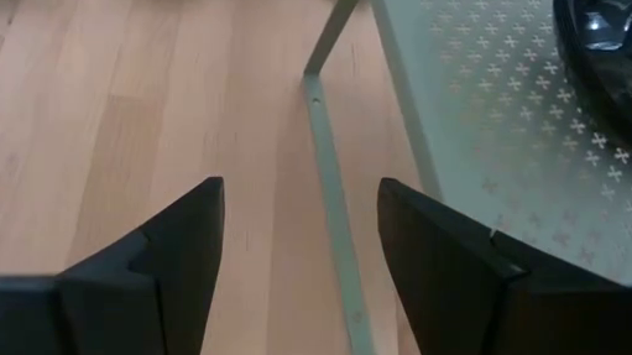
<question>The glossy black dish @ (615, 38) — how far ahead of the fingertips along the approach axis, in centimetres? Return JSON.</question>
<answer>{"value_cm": 9.1}</answer>
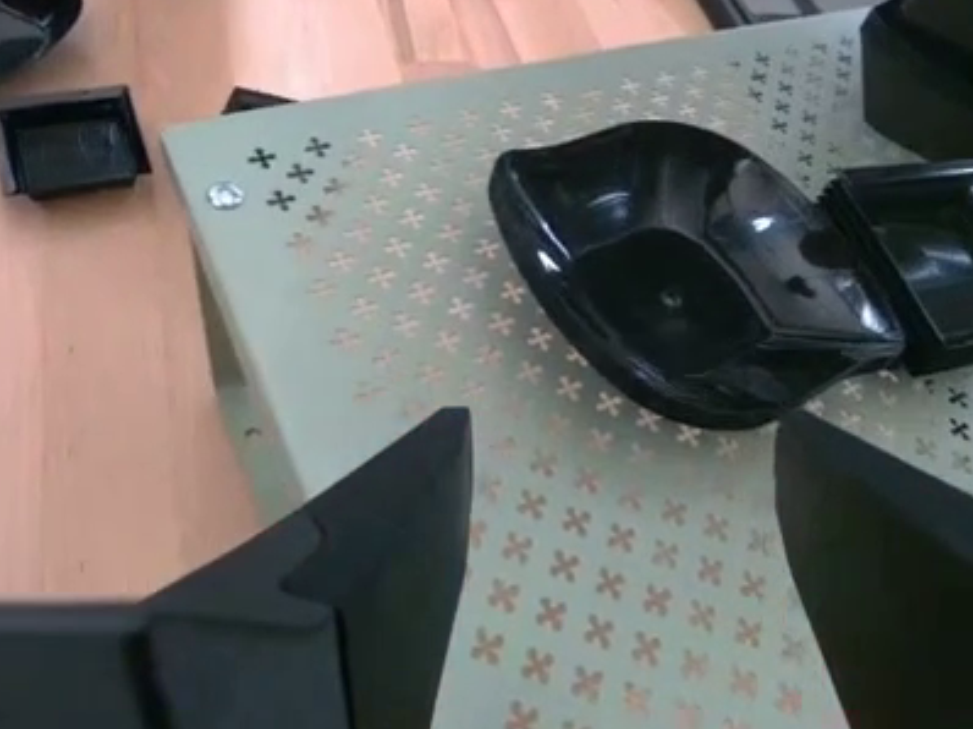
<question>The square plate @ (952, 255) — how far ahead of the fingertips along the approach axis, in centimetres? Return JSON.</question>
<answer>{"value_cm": 13.7}</answer>
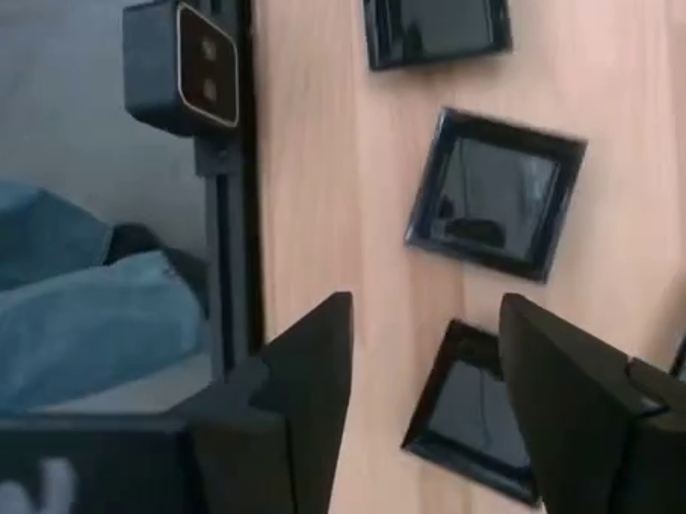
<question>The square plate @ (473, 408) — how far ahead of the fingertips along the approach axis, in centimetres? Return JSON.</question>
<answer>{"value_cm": 7.9}</answer>
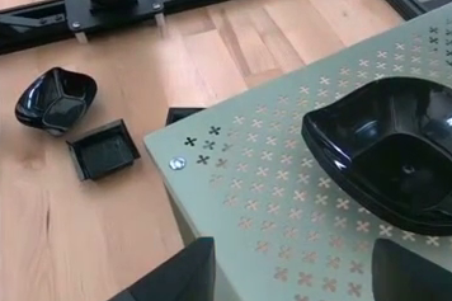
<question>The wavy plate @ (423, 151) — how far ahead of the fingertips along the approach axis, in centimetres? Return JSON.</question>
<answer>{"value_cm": 9.3}</answer>
